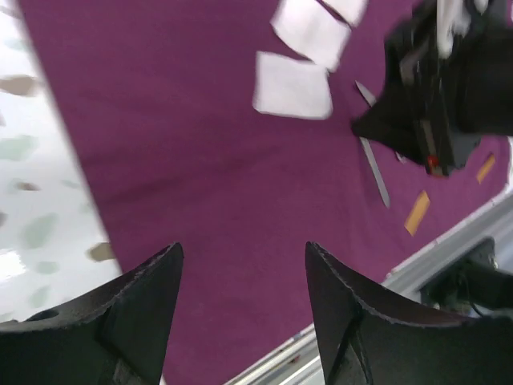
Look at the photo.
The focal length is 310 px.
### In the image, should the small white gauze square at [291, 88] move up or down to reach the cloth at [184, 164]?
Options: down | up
down

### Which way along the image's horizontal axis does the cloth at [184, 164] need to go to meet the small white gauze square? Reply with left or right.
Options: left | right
right

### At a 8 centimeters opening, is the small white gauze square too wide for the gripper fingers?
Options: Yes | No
No

